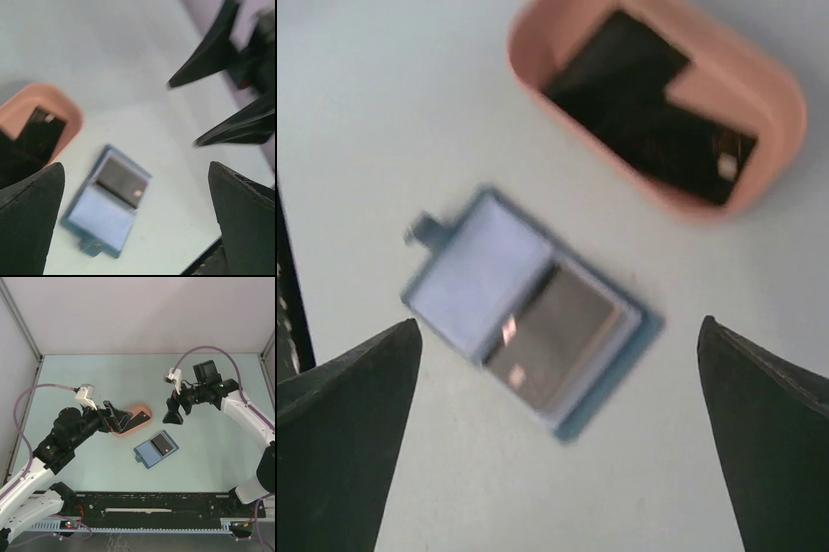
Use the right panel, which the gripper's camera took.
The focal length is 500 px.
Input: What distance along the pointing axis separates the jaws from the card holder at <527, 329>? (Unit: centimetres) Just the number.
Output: 9.8
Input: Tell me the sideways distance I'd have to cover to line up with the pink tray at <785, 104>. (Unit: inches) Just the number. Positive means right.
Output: 5.3
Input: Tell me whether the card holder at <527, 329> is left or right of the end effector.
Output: left
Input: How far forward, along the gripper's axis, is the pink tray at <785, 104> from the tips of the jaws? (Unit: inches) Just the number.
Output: 7.3
